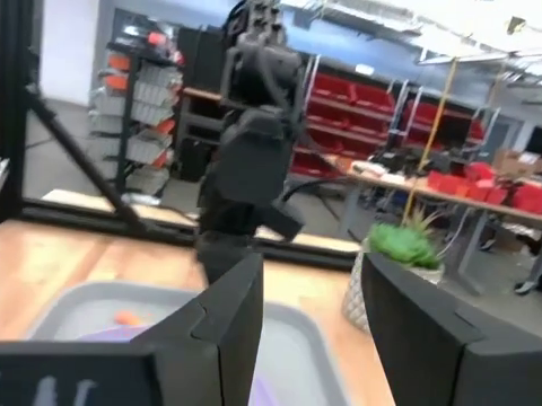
From the camera's viewpoint, the closer of the surface at 489,67 and the surface at 505,263 is the surface at 505,263.
Along the camera's viewing axis, the surface at 148,37 is 2.76 meters out.
The surface at 436,186 has a depth from the camera of 2.74 meters.
The straight-line distance between the surface at 530,194 and the surface at 489,67 is 2.72 meters.
Relative to the camera, the surface at 59,215 sits at a depth of 0.67 meters.
A string stretched from the surface at 436,186 to the surface at 136,58 would measure 2.34 meters.
